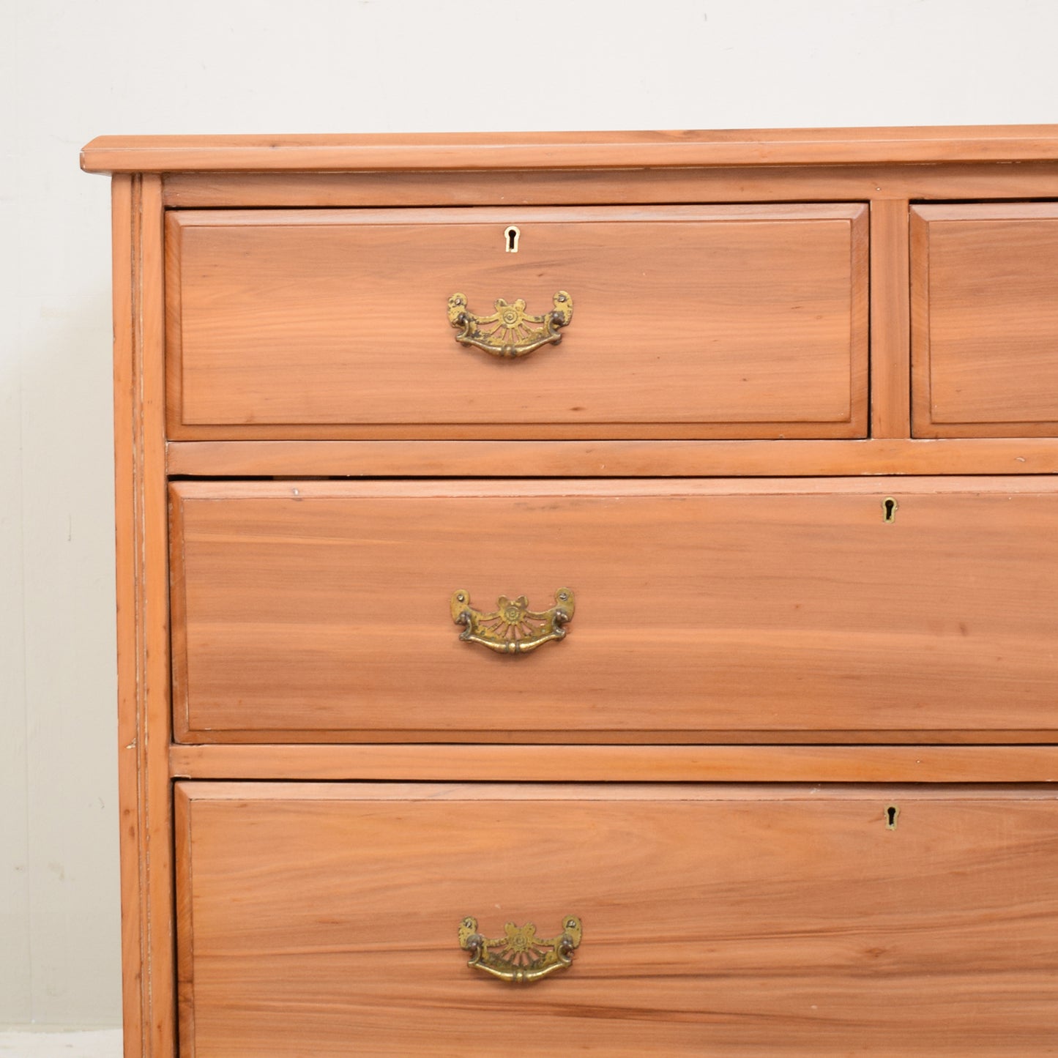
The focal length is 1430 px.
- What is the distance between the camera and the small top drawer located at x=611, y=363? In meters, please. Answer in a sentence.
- The z-distance from the camera to the small top drawer located at x=611, y=363 is 1.005 meters.
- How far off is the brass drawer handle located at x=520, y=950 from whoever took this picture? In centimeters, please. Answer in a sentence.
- The brass drawer handle located at x=520, y=950 appears at a camera distance of 101.2 centimeters.
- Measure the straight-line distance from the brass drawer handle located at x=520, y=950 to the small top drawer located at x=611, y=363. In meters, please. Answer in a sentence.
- The 3D distance between the brass drawer handle located at x=520, y=950 and the small top drawer located at x=611, y=363 comes to 0.418 meters.
